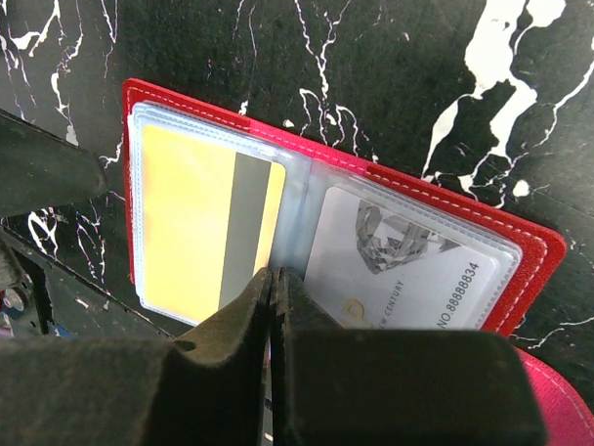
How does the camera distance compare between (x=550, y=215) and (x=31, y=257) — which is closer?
(x=550, y=215)

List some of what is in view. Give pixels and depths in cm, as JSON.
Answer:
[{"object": "yellow card", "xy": [182, 223], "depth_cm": 15.4}, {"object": "card holder", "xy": [430, 193], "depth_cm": 11.2}, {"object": "grey card", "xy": [402, 262], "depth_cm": 11.9}]

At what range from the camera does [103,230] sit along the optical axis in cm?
20.3

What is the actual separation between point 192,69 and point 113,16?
4.0 cm

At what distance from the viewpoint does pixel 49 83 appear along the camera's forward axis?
0.578 feet

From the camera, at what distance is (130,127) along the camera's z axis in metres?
0.148

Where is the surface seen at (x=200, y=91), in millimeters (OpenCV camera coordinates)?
(-35, -47, 139)

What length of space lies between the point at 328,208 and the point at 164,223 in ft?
0.238

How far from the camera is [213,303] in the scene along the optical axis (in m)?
0.165

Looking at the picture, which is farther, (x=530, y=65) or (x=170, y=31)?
(x=170, y=31)

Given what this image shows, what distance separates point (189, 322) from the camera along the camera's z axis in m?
0.178

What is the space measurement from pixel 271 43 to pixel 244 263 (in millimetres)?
78

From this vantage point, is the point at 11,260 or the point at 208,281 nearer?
the point at 11,260

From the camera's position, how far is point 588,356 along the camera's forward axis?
112 mm

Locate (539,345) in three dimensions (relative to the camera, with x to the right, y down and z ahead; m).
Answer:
(0.075, 0.038, 0.118)

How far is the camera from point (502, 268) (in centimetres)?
10.8

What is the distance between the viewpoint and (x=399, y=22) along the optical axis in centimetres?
10.2

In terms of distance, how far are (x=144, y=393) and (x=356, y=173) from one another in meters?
0.100
